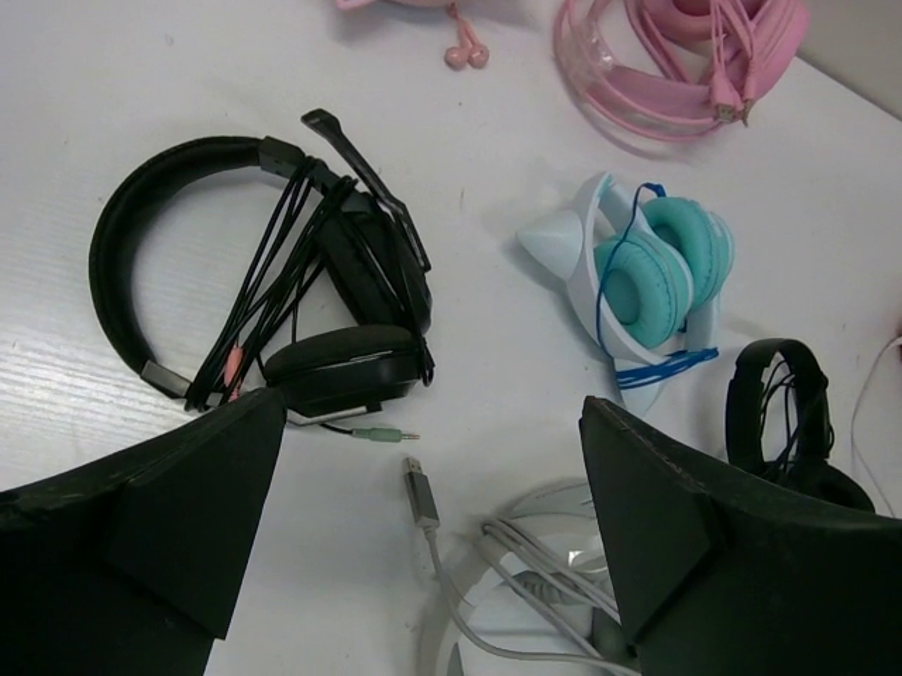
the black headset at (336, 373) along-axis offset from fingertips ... 0.088 metres
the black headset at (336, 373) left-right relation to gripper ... left
